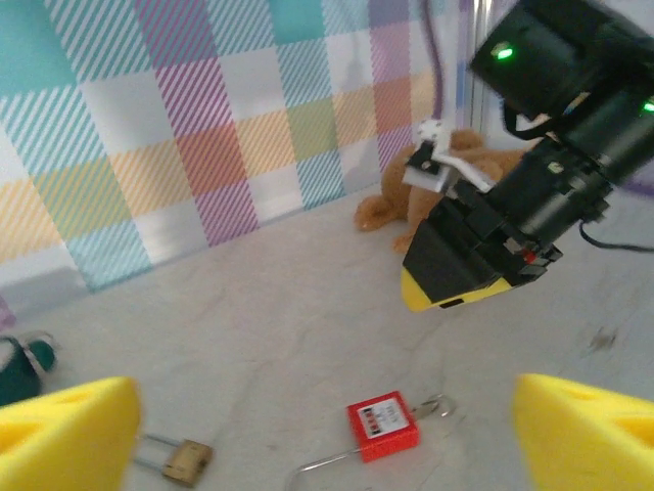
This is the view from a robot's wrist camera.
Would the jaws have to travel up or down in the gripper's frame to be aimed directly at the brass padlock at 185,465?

down

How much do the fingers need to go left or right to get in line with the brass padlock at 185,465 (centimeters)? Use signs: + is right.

-10.2

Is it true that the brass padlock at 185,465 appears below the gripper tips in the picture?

yes

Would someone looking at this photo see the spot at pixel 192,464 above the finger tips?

no

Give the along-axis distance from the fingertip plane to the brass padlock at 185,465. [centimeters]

12.8

